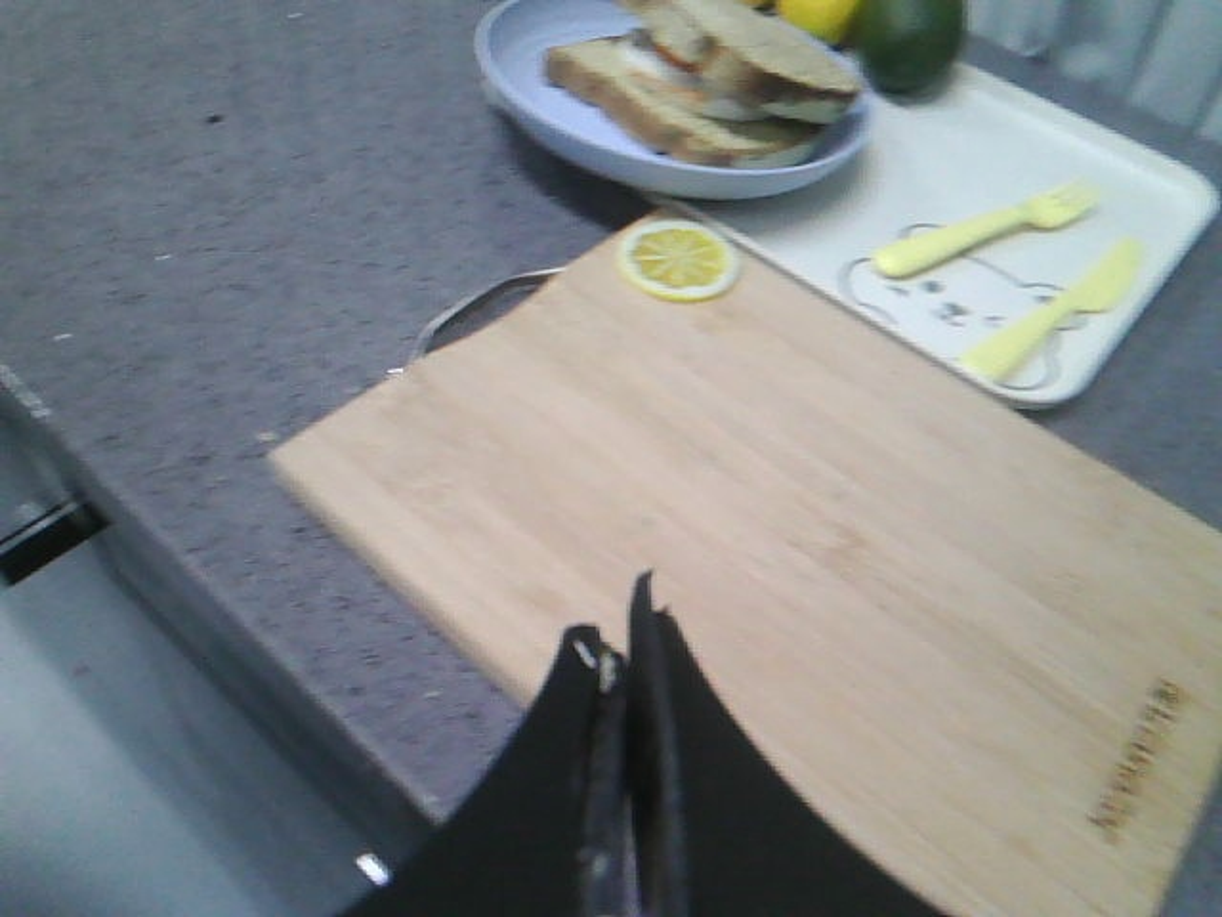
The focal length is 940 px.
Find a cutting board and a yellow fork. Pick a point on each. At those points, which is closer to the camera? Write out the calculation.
Cutting board: pixel (802, 516), depth: about 36.4 cm
Yellow fork: pixel (980, 228), depth: about 51.1 cm
Compare the depths: 36.4 < 51.1
Answer: cutting board
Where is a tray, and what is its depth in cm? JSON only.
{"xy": [957, 174], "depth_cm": 56.3}
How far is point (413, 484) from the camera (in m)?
0.35
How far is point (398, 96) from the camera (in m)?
0.56
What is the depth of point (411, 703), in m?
0.32
